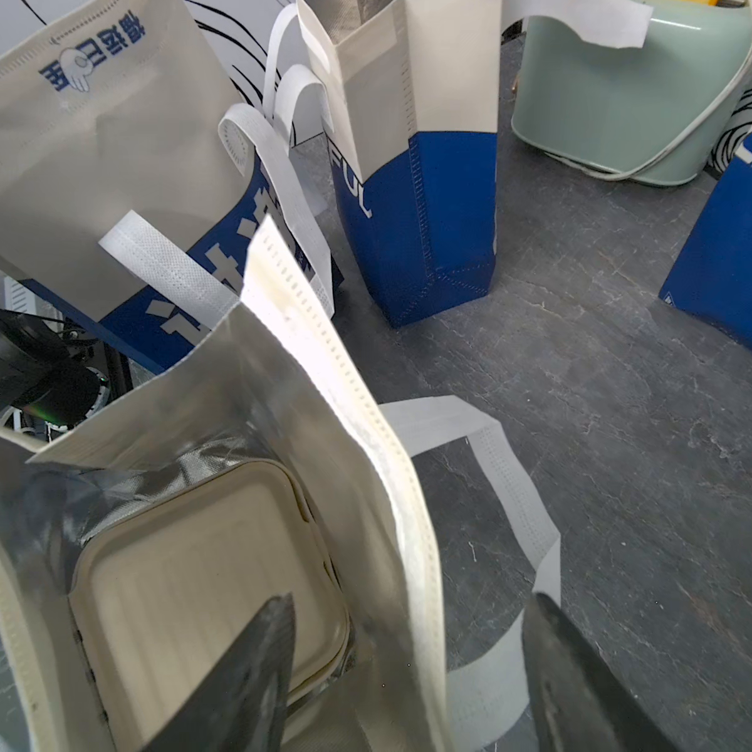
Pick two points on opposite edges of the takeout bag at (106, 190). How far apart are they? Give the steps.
Real size ≈ 15.3 cm
Endpoints: (0, 267), (240, 95)
Size in pixels = √((240 − 0)² + (267 − 95)²) = 295 px
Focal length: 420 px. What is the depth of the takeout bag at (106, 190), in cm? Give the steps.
Distance = focal length × real size ÷ size in pixels = 420 × 15.3 ÷ 295 = 21.8 cm
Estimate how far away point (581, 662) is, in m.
0.071
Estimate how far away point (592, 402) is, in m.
0.399
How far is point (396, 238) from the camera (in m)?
0.355
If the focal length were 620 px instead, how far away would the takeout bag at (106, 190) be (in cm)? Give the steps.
Distance = focal length × real size ÷ size in pixels = 620 × 15.3 ÷ 295 = 32.2 cm
